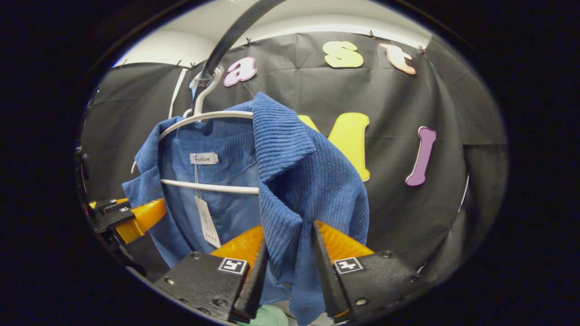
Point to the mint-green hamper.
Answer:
[267,318]

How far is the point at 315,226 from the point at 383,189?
50.0 centimetres

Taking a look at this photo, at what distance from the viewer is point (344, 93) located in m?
0.503

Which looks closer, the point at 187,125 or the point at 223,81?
the point at 187,125

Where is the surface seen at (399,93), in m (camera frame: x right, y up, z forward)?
(0.474, 0.360, 0.422)

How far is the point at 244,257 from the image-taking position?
2.89 inches

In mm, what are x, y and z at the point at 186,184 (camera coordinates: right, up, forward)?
(-157, -31, 173)

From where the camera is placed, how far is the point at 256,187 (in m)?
0.152

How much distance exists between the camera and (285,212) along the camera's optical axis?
0.096 m

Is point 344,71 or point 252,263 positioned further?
point 344,71

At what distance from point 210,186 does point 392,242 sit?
0.818 m

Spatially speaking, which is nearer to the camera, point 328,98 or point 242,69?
point 328,98

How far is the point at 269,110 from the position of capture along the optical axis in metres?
0.118

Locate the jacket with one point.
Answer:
[317, 176]

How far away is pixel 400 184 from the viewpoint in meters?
0.463

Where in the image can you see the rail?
(227, 35)

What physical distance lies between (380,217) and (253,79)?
3.169 feet

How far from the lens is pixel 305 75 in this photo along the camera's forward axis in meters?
0.544

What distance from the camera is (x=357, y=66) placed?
1.560ft
